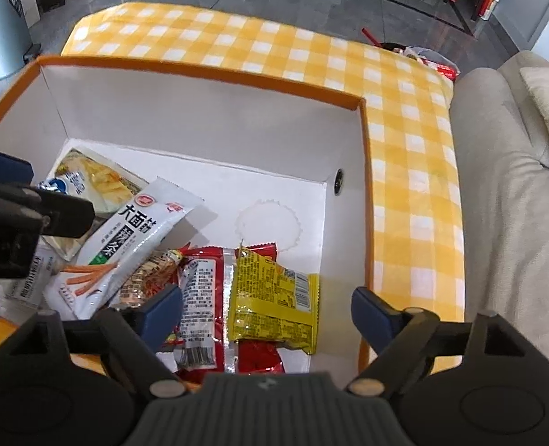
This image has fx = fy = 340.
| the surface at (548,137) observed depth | 465 millimeters |
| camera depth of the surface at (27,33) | 914 millimeters |
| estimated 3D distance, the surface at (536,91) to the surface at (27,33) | 1607 millimeters |
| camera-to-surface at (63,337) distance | 67 millimeters |
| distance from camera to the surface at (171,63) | 233 millimeters |
